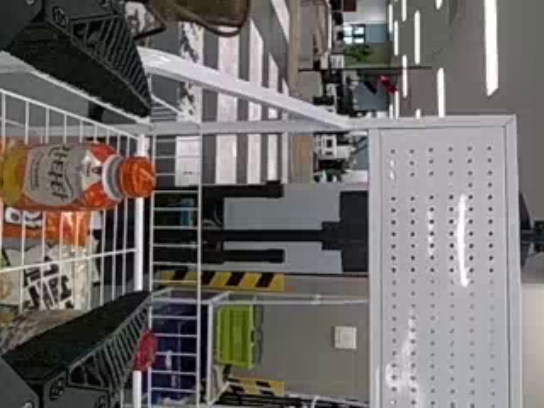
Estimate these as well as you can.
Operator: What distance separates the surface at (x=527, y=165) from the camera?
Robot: It's about 2.83 m away.
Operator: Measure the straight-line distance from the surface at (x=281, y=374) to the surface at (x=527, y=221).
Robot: The distance is about 1.55 m.
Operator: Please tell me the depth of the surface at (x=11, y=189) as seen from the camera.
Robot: I'd say 0.33 m.
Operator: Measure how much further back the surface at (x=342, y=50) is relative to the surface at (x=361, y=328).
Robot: Roughly 6.16 m.
